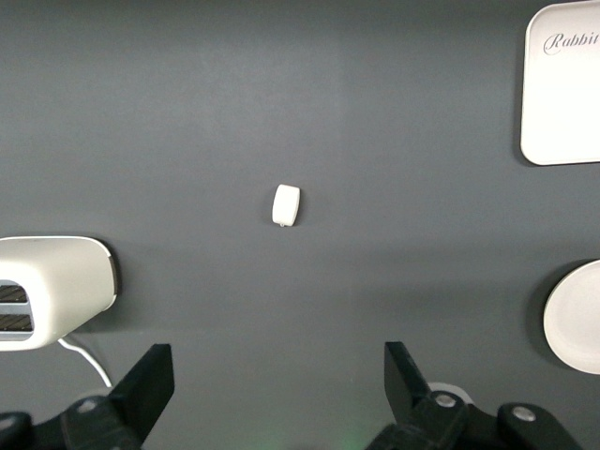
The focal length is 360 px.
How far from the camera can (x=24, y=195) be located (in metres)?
0.62

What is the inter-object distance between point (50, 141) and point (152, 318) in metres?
0.35

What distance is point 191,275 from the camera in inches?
24.88

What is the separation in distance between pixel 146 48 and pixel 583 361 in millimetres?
874

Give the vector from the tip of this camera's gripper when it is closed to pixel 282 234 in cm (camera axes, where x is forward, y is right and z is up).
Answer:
(44.3, -2.3, 5.2)

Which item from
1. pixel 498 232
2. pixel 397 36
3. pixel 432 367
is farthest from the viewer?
pixel 432 367

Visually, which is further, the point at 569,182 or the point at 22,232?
the point at 22,232

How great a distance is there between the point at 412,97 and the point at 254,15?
26.8 cm

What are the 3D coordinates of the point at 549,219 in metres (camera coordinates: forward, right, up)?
(0.571, 0.392, 0.014)

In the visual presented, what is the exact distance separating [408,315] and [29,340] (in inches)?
22.36

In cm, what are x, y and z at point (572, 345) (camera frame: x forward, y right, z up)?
(60.0, 44.9, -19.4)

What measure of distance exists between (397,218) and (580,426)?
1.629 ft

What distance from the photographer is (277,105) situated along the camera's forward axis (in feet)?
1.86

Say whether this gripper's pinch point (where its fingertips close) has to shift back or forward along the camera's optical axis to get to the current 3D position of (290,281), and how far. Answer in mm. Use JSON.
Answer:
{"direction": "forward", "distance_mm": 457}

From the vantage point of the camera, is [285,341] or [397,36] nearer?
[397,36]

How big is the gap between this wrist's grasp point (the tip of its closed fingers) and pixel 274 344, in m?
0.51

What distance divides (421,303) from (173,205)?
44.8 cm

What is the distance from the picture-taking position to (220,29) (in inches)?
21.67

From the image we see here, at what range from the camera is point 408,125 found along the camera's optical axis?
559mm

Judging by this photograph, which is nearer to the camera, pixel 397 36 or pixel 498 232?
pixel 397 36

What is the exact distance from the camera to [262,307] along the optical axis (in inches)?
24.97

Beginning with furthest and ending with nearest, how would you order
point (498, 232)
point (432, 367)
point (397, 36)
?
point (432, 367), point (498, 232), point (397, 36)

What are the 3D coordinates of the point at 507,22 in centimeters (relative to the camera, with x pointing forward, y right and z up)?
(52.2, 29.7, 30.0)

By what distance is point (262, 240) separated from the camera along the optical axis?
611 millimetres

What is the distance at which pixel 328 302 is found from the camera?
624mm

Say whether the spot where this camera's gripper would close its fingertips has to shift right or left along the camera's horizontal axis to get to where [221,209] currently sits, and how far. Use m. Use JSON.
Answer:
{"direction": "left", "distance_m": 0.125}

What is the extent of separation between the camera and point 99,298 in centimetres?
59.0
